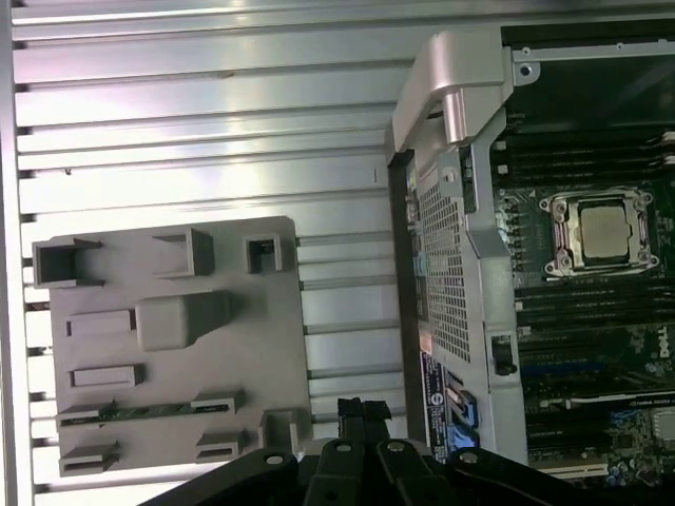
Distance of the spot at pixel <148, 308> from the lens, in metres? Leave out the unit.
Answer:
0.227
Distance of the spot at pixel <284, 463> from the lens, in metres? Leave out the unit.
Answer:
0.108
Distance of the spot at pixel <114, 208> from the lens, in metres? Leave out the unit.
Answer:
0.374
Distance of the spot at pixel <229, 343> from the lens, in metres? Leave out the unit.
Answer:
0.365
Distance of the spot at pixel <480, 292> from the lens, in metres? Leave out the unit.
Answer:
0.208
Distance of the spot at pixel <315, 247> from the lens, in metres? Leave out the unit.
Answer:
0.377
